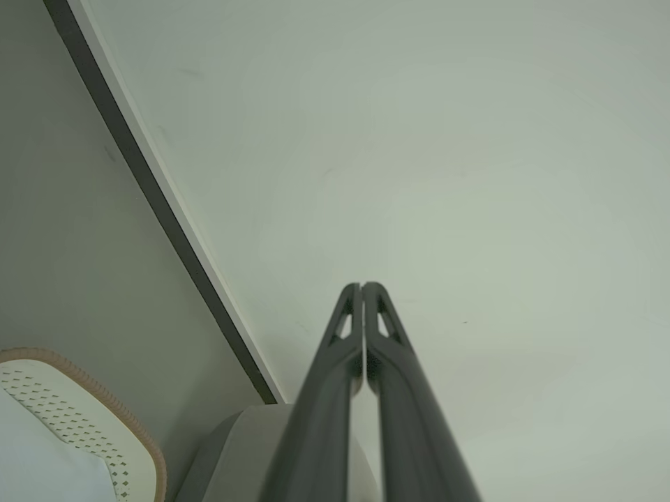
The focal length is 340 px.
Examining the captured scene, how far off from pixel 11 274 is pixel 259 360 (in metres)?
0.566

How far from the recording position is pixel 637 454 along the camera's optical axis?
926mm

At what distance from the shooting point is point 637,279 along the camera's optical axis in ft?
2.138

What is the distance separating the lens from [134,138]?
0.644 metres

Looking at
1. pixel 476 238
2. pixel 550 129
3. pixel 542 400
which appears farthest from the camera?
pixel 542 400

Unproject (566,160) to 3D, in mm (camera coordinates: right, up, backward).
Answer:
(403, 158, -566)

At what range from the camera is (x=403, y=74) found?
540 mm

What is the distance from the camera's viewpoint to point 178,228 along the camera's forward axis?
2.405 ft

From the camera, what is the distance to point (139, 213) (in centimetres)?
69.1

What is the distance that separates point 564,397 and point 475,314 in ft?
1.300

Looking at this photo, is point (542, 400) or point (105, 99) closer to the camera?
point (105, 99)

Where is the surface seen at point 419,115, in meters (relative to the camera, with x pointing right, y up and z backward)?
(0.142, 0.226, -0.566)

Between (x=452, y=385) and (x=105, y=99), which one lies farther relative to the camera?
(x=452, y=385)

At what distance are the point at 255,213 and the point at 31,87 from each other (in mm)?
383

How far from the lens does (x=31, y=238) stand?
48.6cm

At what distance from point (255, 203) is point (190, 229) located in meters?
0.158

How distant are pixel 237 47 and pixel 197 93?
0.345 ft

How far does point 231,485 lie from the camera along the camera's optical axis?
57.5 centimetres

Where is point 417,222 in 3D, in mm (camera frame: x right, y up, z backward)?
(163, 56, -658)

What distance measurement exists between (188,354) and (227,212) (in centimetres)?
32.6

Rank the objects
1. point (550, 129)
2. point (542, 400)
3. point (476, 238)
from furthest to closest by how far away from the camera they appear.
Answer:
point (542, 400) > point (476, 238) > point (550, 129)

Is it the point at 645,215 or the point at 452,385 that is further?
the point at 452,385

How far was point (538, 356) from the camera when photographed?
0.785 m
